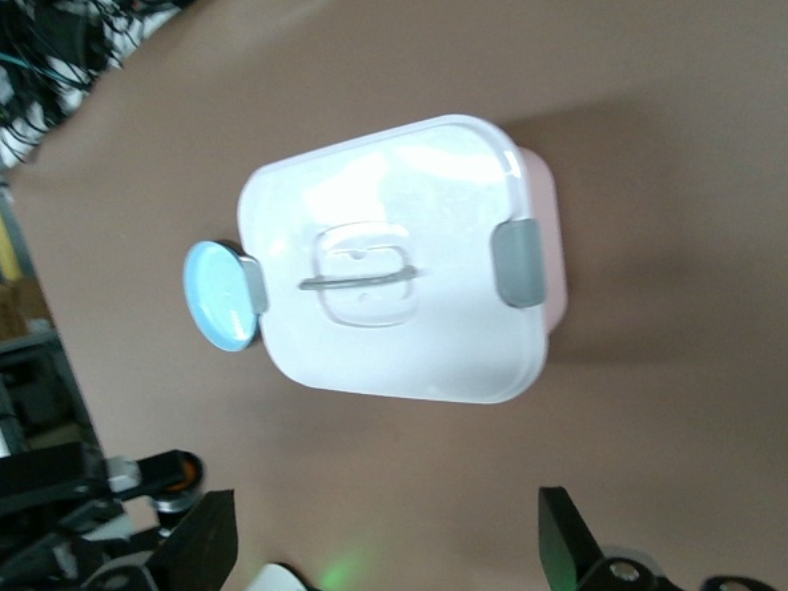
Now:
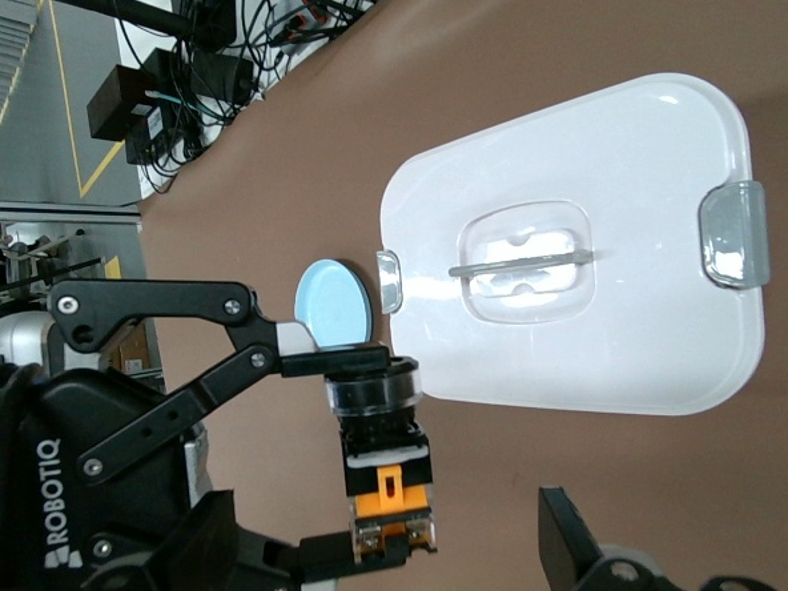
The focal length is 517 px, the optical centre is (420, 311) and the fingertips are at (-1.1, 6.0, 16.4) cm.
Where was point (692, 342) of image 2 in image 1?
[493, 348]
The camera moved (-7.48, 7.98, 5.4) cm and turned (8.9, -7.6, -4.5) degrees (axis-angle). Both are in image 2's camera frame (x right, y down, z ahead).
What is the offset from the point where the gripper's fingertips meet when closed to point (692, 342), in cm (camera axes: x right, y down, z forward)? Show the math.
Match in image 1: (493, 348)
Lens distortion: small
Corrected for the turn = (493, 348) rotated by (-8.9, 7.6, 4.5) degrees = (561, 441)
Disparity in x = 561 - 692 = -131 px
Pixels from centre = 561 - 420 = 141 px
Depth = (focal length × move right - pixels from centre × move ahead) / disparity = (517 × (-7.48) - 141 × 5.4) / (-131) = (-3867.16 - 761.4) / (-131) = -4628.56 / (-131) = 35.3 cm
Right of the camera ≈ 18.7 cm
Down from the camera ≈ 2.2 cm
Offset = (right, down, depth) - fingertips = (18.7, 2.2, 35.3) - (-1.1, 6.0, 16.4) = (19.8, -3.8, 18.9) cm
Between the fingers? no
